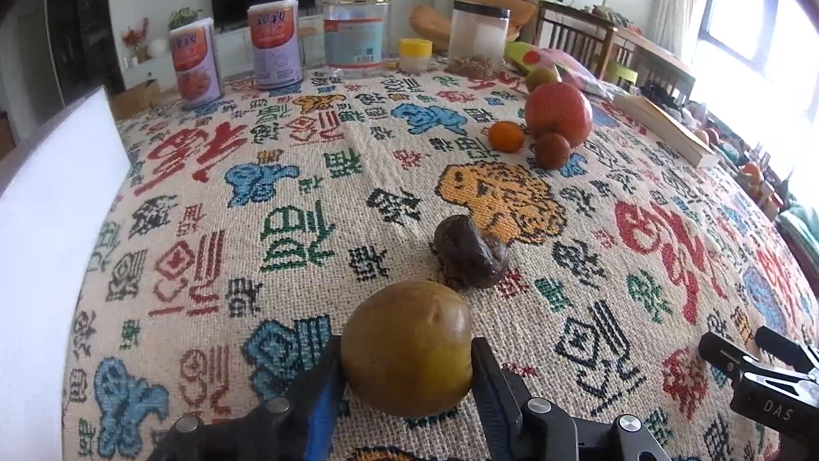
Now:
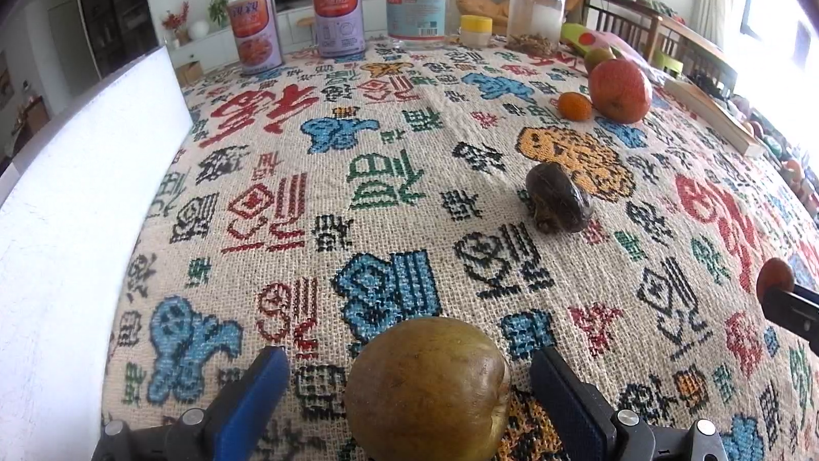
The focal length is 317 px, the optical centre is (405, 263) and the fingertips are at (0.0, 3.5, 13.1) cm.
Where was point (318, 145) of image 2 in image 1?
[238, 197]
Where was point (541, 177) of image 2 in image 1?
[446, 235]
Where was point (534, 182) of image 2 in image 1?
[439, 241]
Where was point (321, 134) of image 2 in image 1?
[242, 184]
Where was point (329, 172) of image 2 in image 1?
[245, 230]
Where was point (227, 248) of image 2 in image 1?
[153, 311]
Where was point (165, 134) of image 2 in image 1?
[102, 182]
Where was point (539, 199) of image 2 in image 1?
[444, 258]
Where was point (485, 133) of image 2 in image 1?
[405, 175]
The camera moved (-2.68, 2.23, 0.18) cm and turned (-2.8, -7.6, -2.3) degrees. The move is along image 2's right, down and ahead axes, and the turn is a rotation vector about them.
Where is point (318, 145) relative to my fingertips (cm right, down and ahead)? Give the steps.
Same point in image 1: (238, 197)
Lens distortion: significant, but it mostly cancels in the depth
Corrected for the turn = (238, 197) rotated by (2.8, 7.6, 2.3) degrees = (290, 179)
Parallax in y = 179 − 145 = 34 px
Pixels from centre = 179 − 263 = -84 px
Depth = (focal length × move down − pixels from centre × move ahead) / parallax = (317 × 2.23 − (-84) × 0.18) / 34 = (706.91 − (-15.12)) / 34 = 722.03 / 34 = 21.2 cm
Right of the camera ≈ -6.3 cm
Down from the camera ≈ -8.5 cm
From the fingertips = (right, down, depth) − fingertips = (-6.3, -8.5, 21.2) − (0.0, 3.5, 13.1) = (-6.3, -12.0, 8.1) cm
Between the fingers? no
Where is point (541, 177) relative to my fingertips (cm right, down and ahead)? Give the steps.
Same point in image 1: (446, 235)
Lens distortion: too large to triangulate
Depth by eye ≈ 13.9 cm
Right of the camera ≈ 6.5 cm
Down from the camera ≈ -4.1 cm
From the fingertips = (right, down, depth) − fingertips = (6.5, -4.1, 13.9) − (0.0, 3.5, 13.1) = (6.5, -7.6, 0.8) cm
Between the fingers? no
